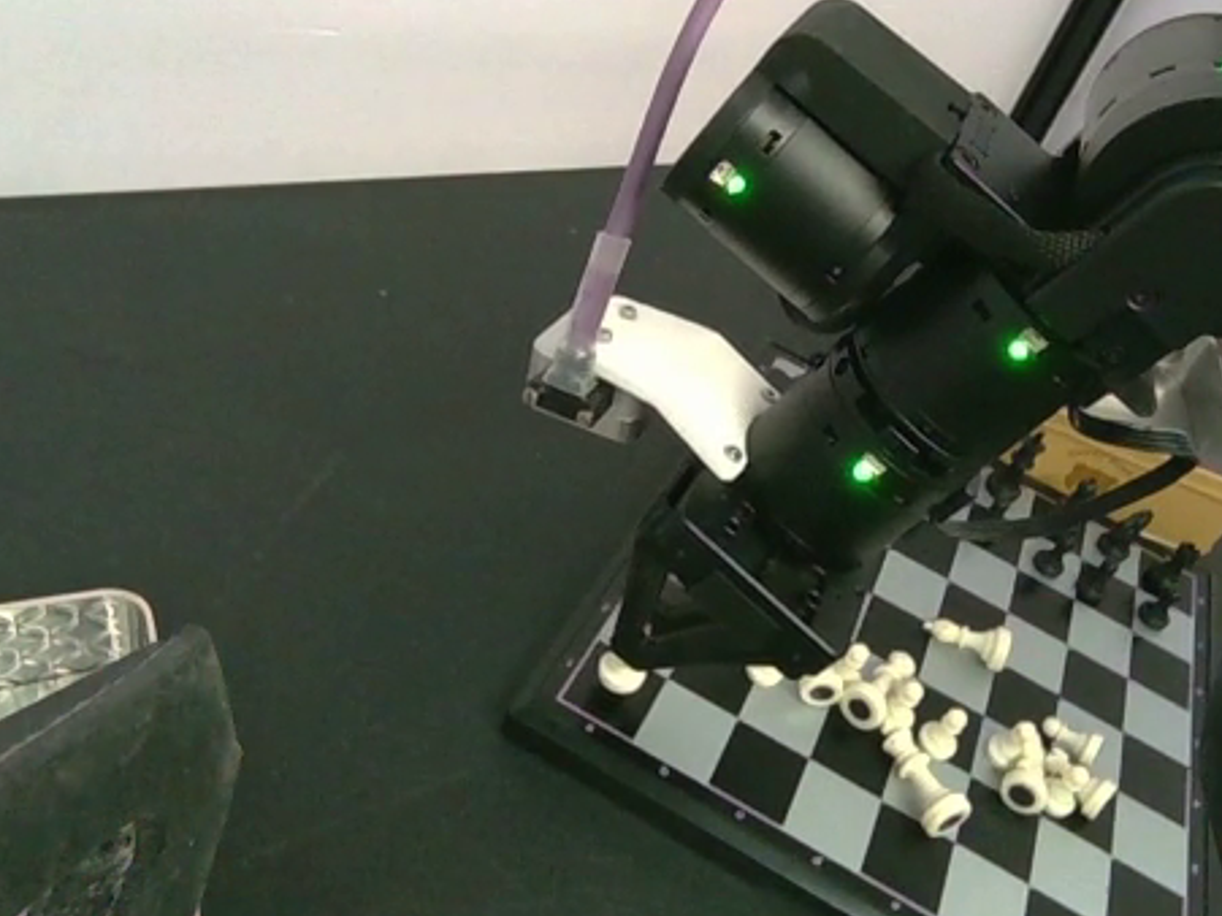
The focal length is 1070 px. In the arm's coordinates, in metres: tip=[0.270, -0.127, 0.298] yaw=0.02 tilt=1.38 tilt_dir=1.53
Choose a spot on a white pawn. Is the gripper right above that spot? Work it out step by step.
White pawn: pixel (941, 808)
Spot straight below the gripper: below the image
Offset right in the image ≈ 0.166 m
Offset up in the image ≈ 0.156 m
Image right, in the arm's axes = (cos(yaw), sin(yaw)) = (cos(0.02), sin(0.02)) = (1.000, 0.020)
Image up, in the arm's axes = (-sin(yaw), cos(yaw)) = (-0.020, 1.000)
Move = offset right × image right + offset up × image up = 0.166 × (1.000, 0.020) + 0.156 × (-0.020, 1.000) = (0.163, 0.159) m
Target = tip + move = (0.270, -0.127) + (0.163, 0.159) = (0.433, 0.032) m
Distance to move = √(0.163² + 0.159²) = 0.228 m
Lined up (within 0.02 m)? 0.228 ≥ 0.02, so no
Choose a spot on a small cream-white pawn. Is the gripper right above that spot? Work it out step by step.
Small cream-white pawn: pixel (990, 646)
Spot straight below the gripper: below the image
Offset right in the image ≈ 0.203 m
Offset up in the image ≈ 0.238 m
Image right, in the arm's axes = (cos(yaw), sin(yaw)) = (cos(0.02), sin(0.02)) = (1.000, 0.020)
Image up, in the arm's axes = (-sin(yaw), cos(yaw)) = (-0.020, 1.000)
Move = offset right × image right + offset up × image up = 0.203 × (1.000, 0.020) + 0.238 × (-0.020, 1.000) = (0.198, 0.242) m
Target = tip + move = (0.270, -0.127) + (0.198, 0.242) = (0.468, 0.115) m
Distance to move = √(0.198² + 0.242²) = 0.313 m
Lined up (within 0.02 m)? 0.313 ≥ 0.02, so no
